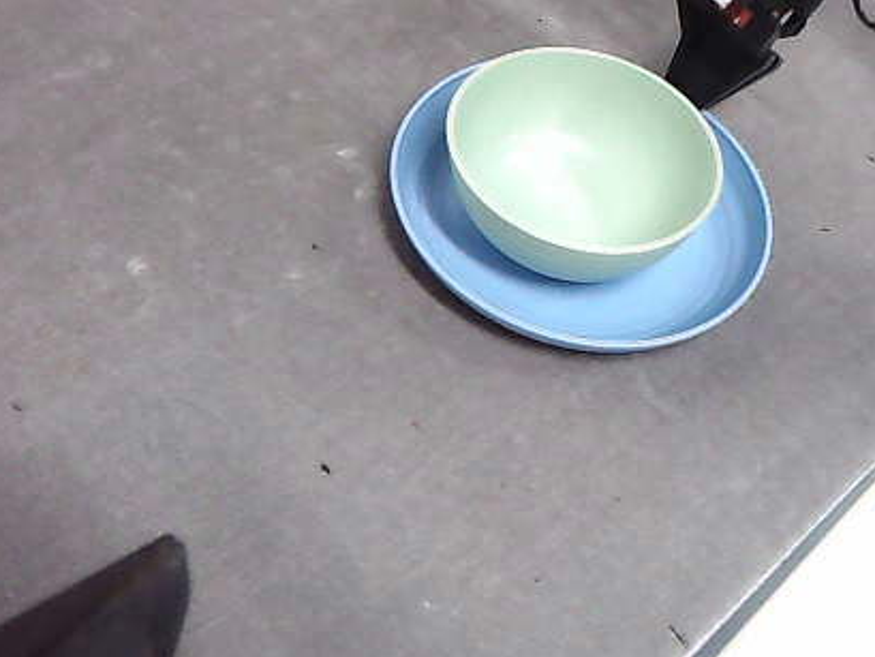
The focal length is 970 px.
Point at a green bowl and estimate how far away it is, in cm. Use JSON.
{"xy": [585, 161], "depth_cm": 54.1}
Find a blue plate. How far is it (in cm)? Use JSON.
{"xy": [674, 300], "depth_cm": 48.8}
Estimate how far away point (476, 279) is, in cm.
46.8
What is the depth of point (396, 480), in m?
0.403
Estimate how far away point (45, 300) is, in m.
0.423
